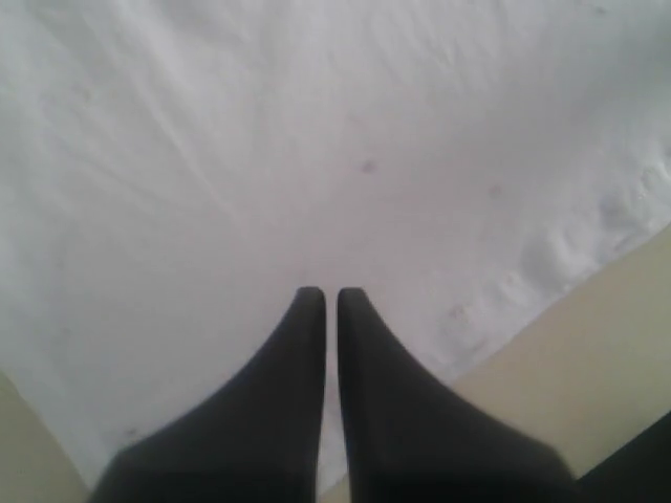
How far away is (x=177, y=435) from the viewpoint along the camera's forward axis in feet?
0.216

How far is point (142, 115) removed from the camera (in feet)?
0.612

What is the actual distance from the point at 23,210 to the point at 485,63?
7.34 inches

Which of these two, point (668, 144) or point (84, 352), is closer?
point (84, 352)

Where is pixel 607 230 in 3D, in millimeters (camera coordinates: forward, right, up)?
(241, 127, -1)

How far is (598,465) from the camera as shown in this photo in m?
0.254

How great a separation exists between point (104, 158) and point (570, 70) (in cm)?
19.7

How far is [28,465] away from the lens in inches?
7.35

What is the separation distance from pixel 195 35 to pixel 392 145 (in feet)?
0.281

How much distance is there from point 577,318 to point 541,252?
3.7 cm

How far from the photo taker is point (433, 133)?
21.5 cm

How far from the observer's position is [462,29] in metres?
0.215

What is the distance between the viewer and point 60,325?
0.186m

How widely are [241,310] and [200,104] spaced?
0.080 meters

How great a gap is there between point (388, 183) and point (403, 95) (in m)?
0.036

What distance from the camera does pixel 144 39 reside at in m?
0.184

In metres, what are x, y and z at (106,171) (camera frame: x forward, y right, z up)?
(0.185, -0.081, 0.020)

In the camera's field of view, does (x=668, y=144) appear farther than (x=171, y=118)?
Yes

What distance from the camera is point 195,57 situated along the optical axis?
0.189 metres

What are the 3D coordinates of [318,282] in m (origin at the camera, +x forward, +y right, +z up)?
(0.208, -0.006, -0.022)
